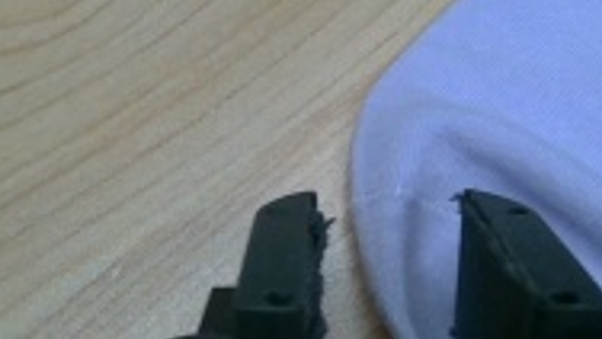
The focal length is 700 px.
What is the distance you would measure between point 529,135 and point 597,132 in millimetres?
27

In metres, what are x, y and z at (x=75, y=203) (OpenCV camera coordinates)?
(-0.038, 0.006, 0.117)

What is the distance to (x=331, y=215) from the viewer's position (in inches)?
4.65

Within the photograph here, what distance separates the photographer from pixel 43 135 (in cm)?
12.3

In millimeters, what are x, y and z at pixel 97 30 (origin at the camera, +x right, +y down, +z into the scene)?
(-38, -26, 134)

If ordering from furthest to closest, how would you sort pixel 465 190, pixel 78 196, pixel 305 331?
pixel 78 196
pixel 465 190
pixel 305 331

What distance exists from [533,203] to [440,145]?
0.016 metres

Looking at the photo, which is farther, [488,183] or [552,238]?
[488,183]

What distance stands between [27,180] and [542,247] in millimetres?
84

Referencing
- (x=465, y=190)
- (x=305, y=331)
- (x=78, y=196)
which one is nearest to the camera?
(x=305, y=331)

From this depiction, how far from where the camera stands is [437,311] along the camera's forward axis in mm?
96

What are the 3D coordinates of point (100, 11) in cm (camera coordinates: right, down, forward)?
(-3.8, -3.0, 13.6)

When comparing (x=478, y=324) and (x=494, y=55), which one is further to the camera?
(x=494, y=55)

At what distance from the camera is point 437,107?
0.111 metres

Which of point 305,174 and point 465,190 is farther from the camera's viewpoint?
point 305,174

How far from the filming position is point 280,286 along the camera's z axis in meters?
0.076

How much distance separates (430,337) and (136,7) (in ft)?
0.276

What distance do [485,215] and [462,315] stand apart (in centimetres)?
1.4

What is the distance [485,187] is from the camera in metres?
0.104

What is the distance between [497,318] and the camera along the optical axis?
7.9 centimetres

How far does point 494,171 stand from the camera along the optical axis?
0.106 meters

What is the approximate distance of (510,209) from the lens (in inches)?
3.55
